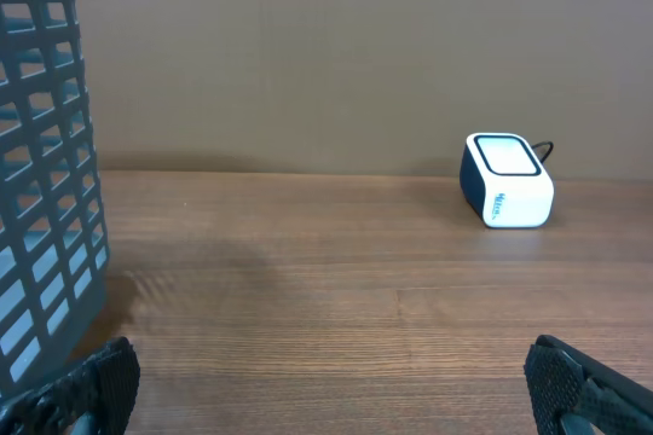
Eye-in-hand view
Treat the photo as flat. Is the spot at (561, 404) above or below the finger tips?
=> In the photo, the spot at (561, 404) is below the finger tips.
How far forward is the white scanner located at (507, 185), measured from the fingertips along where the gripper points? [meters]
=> Something like 0.375 m.
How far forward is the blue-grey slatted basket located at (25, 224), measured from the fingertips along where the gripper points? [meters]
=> Something like 0.126 m.
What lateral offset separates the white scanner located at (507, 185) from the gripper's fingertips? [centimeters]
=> 20.8 cm right to line up with the white scanner located at (507, 185).
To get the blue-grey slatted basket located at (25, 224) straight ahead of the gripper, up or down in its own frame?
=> In the gripper's own frame, the vertical direction toward the blue-grey slatted basket located at (25, 224) is down.
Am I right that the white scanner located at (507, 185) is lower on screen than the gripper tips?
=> No.
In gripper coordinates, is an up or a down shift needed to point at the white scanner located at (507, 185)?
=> For pointing at the white scanner located at (507, 185), the required vertical shift in the tool frame is down.
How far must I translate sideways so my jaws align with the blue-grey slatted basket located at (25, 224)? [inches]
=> Something like 6.9 in left.
